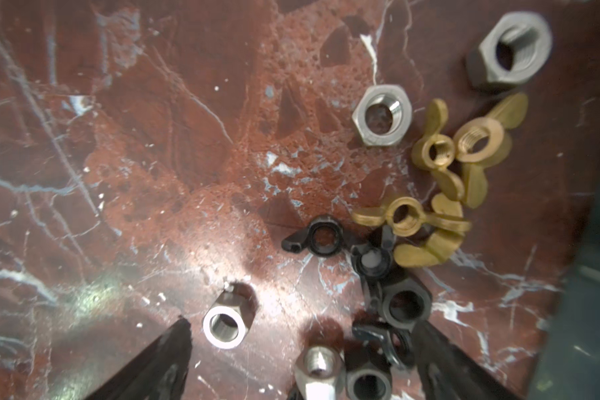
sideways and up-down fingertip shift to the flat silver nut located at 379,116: 40 mm to the right; 73 mm up
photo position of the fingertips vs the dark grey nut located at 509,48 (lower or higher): lower
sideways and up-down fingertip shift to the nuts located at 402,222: 49 mm to the right; 32 mm up
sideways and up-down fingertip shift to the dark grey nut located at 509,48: 94 mm to the right; 99 mm up
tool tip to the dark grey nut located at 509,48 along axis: 54 mm
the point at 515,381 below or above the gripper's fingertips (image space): below
